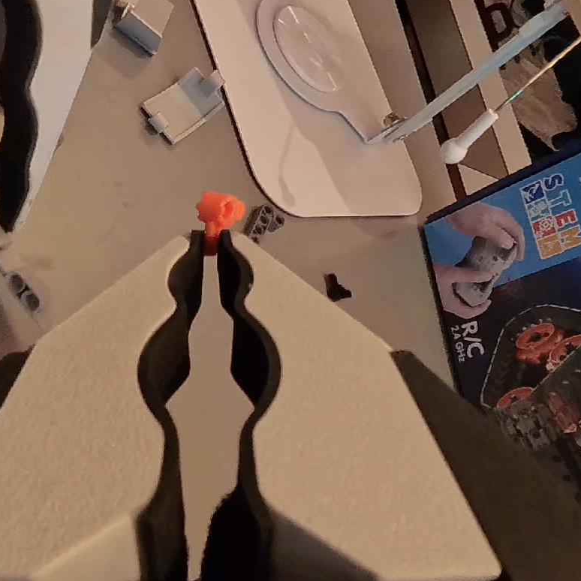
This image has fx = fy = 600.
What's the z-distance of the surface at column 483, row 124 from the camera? Maybe 25.6 centimeters.
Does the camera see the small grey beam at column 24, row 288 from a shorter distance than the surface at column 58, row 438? No.
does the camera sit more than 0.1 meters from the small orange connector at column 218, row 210 Yes.
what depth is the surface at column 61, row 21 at 16.9 centimeters from the camera.
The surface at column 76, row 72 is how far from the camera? The depth is 18.0 centimeters.
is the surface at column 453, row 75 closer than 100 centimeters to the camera Yes.
